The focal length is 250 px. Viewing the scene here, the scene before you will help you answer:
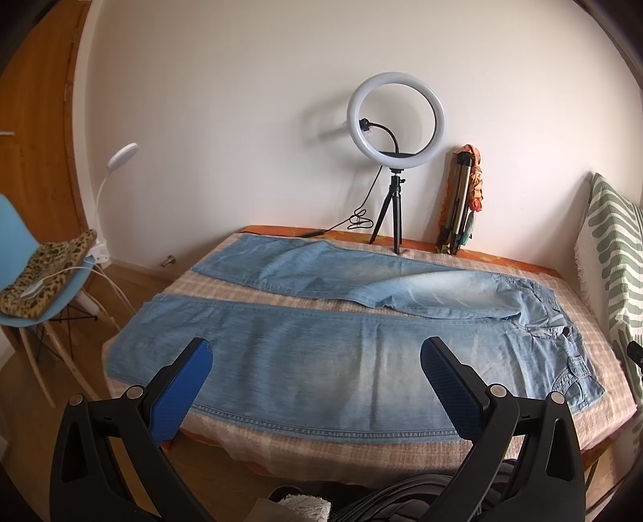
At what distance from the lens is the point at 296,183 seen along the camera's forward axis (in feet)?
2.513

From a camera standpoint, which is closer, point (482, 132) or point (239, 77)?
point (482, 132)

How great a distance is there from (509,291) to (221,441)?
66.8 centimetres

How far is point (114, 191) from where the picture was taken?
1.031 m

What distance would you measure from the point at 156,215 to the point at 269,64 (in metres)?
0.855

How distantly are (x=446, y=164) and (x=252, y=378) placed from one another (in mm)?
710

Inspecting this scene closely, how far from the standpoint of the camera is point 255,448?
255 mm

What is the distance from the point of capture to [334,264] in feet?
1.952

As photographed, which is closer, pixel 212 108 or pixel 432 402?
pixel 432 402

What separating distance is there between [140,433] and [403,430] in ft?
1.004

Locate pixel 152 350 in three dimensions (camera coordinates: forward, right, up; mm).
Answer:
(347, -288, -147)

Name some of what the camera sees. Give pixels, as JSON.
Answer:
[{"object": "ring light", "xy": [396, 121]}]

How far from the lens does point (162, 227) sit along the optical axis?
1.034 meters

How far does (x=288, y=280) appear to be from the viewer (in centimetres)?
52.6

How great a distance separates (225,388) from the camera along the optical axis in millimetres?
302

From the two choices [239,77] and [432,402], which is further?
[239,77]

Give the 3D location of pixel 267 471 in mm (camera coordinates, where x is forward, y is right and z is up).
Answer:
(300, -83, -340)

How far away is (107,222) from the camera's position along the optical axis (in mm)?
1182
